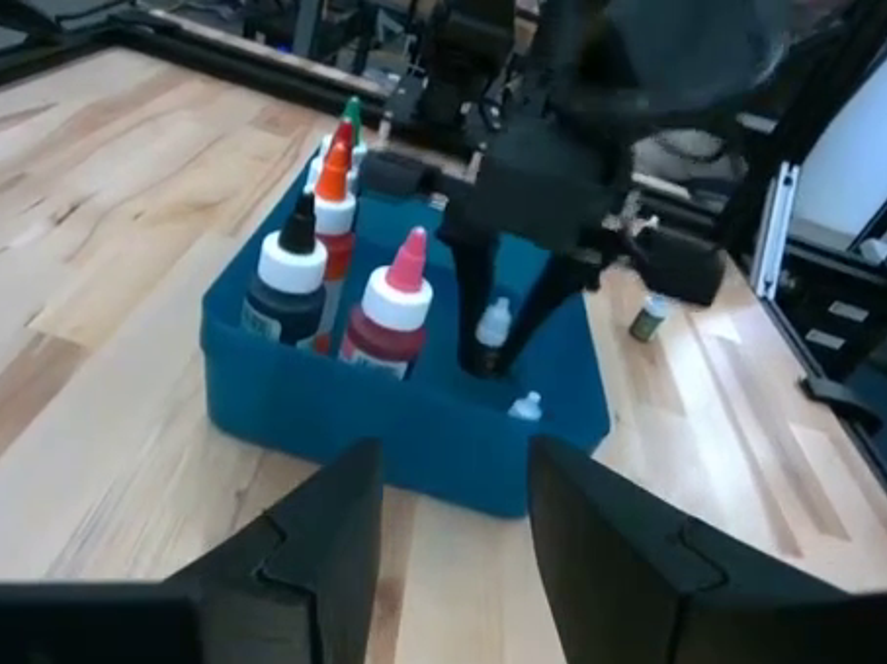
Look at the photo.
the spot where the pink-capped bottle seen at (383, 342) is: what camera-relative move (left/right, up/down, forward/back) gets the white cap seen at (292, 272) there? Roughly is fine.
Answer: 4 centimeters to the right, 3 centimeters down, 1 centimeter forward
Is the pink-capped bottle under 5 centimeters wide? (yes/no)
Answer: Yes
